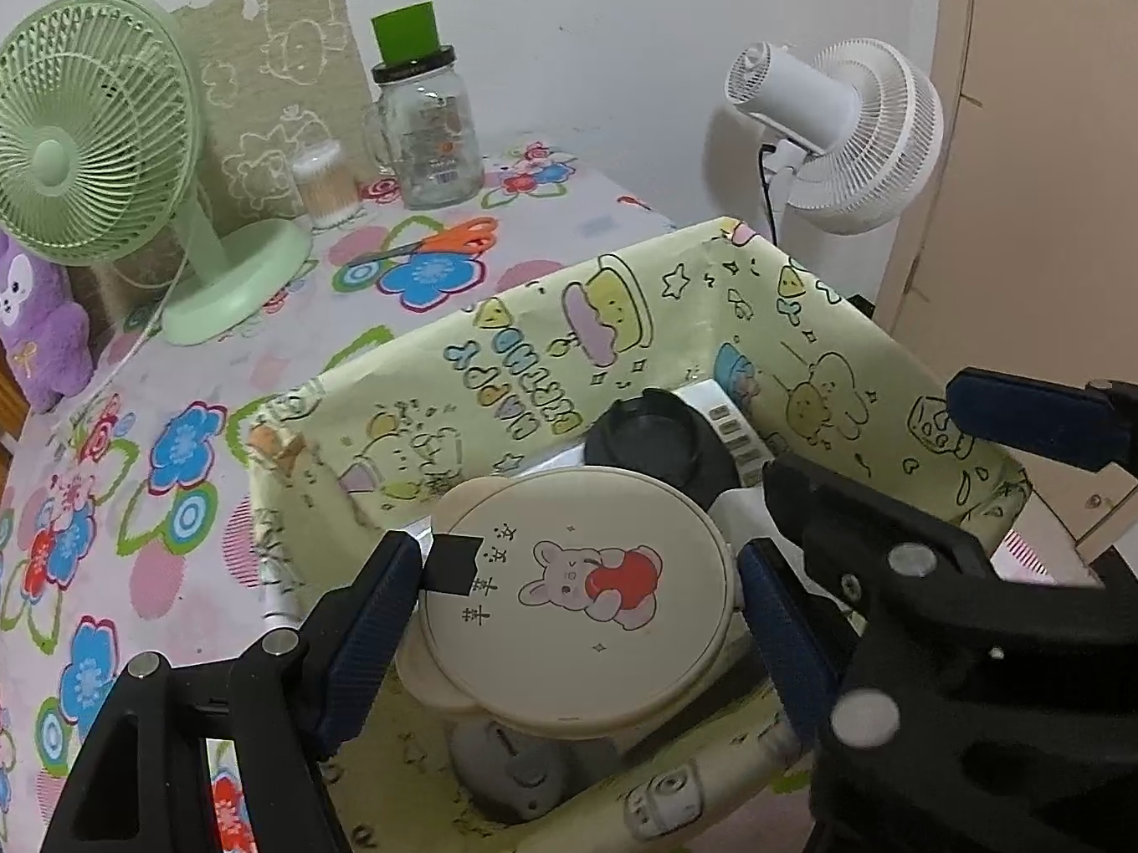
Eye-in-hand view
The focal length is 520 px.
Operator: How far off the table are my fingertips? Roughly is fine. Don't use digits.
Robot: Eight centimetres
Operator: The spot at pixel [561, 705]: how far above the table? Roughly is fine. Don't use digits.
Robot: Nine centimetres
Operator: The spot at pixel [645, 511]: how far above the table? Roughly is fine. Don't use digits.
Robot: Nine centimetres
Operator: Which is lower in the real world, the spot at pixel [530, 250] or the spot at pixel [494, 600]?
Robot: The spot at pixel [530, 250]
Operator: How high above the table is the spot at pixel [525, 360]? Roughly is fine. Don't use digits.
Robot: Seven centimetres
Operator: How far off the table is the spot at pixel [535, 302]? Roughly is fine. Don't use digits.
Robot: Nine centimetres
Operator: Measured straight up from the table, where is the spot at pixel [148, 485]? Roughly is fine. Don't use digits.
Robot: Zero centimetres
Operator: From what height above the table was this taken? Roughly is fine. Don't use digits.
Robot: Twenty centimetres
